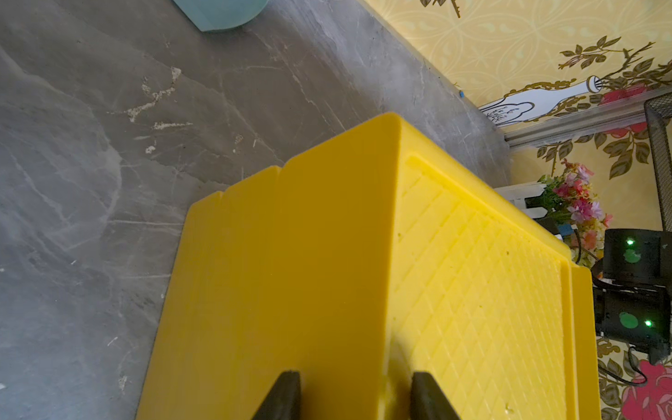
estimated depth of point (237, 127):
296 mm
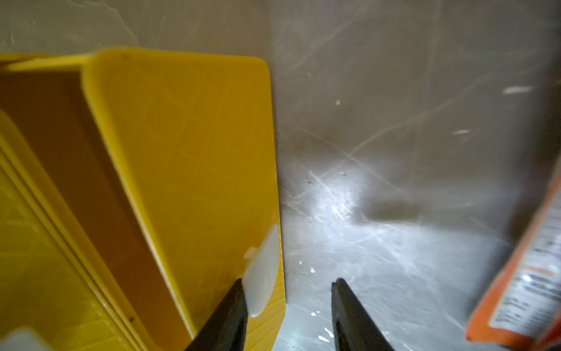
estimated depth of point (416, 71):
73 mm
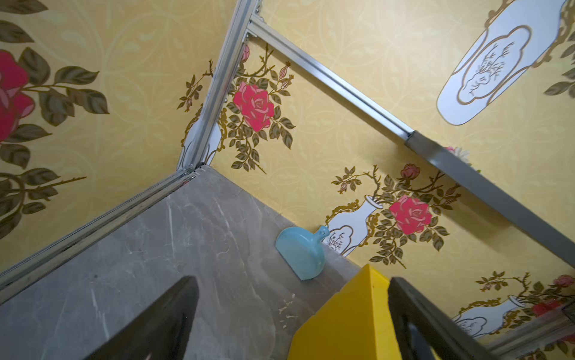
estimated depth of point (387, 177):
564 mm
